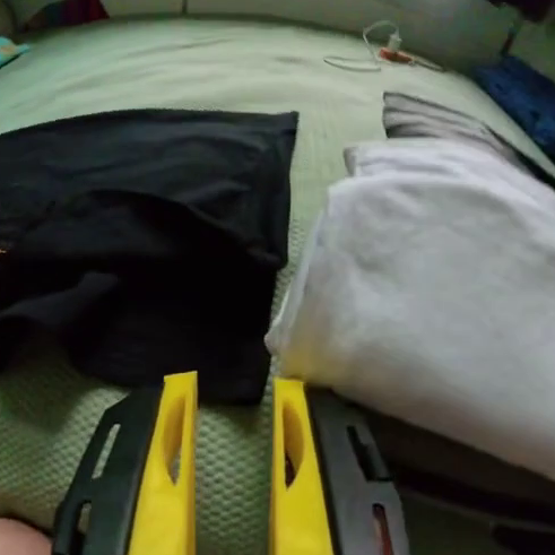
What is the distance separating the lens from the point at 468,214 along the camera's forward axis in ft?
0.533

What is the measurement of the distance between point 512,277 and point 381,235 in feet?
0.235

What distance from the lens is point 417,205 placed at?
0.170 meters

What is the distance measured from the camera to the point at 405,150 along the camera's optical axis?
0.216m

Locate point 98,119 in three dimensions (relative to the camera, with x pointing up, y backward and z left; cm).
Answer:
(26.8, -43.4, 26.0)

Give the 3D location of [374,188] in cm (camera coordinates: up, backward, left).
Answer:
(5.2, -17.8, -5.4)

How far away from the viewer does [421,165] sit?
0.645ft

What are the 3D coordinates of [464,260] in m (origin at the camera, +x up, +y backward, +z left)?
(0.014, -0.151, -0.094)

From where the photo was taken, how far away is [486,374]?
0.125 metres

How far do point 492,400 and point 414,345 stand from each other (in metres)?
0.048

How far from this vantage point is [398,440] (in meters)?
0.147

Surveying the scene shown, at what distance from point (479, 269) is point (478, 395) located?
0.062m

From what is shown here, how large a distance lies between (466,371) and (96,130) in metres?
0.515

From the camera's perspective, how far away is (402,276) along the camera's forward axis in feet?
0.493

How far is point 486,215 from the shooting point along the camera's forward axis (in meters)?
0.159

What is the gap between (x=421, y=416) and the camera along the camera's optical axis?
13.6 centimetres
